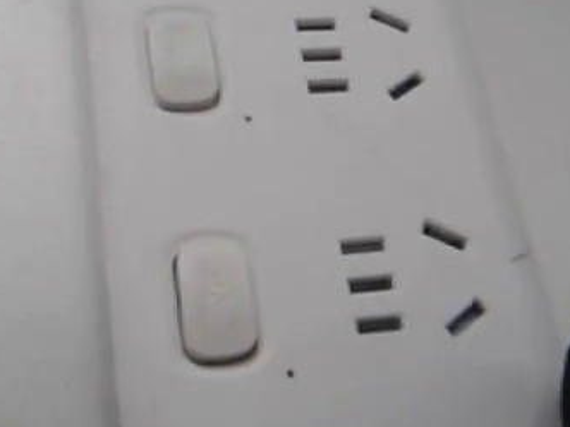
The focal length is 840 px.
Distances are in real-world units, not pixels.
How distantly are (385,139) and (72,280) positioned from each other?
63 millimetres

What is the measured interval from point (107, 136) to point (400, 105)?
47 millimetres

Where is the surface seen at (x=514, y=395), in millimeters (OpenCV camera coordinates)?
(32, 25, 122)

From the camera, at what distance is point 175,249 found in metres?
0.12

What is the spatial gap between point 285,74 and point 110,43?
0.03 m

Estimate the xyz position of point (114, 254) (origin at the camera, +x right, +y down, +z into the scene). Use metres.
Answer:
(-0.024, 0.006, 0.120)

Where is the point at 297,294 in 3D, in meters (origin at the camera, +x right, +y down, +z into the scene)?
(0.002, 0.011, 0.121)

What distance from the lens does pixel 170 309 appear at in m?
0.12

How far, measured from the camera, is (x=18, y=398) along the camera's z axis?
0.475 ft

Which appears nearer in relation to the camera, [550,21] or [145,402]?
[145,402]

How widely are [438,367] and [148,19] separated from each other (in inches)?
2.74

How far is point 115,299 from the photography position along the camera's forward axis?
11.8 centimetres

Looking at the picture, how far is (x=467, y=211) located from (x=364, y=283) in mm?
21

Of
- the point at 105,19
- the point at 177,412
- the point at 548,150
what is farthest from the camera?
the point at 548,150

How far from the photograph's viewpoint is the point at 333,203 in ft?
0.42

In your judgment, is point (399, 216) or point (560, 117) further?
point (560, 117)

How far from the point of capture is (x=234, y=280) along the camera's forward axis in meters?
0.12

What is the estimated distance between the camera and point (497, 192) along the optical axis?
134 mm

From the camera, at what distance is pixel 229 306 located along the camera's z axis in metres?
0.12

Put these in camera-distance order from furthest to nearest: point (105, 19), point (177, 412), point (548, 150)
point (548, 150), point (105, 19), point (177, 412)

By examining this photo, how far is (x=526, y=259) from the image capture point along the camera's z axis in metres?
0.13

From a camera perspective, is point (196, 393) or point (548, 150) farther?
point (548, 150)

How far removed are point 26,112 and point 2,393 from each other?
2.11 inches
